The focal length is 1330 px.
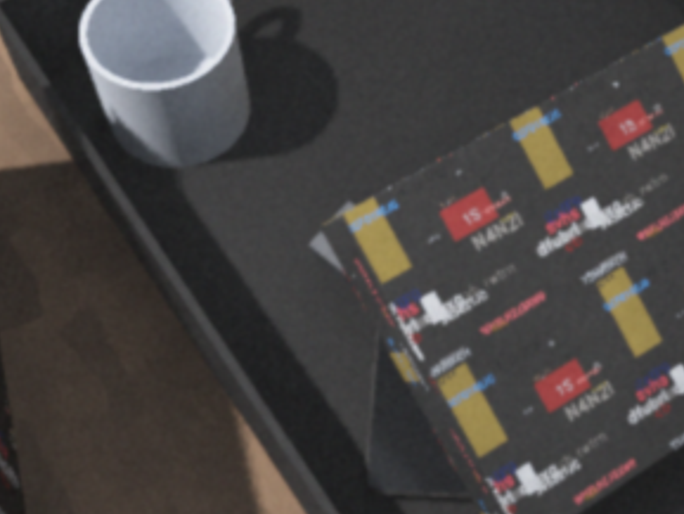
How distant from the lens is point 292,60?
88.7 centimetres

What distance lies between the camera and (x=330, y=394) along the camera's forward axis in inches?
30.15

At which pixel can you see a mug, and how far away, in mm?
(169,46), 881 mm

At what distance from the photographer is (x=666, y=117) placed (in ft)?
2.288

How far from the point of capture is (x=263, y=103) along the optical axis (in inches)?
34.29

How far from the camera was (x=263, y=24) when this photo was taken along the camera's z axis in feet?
2.963
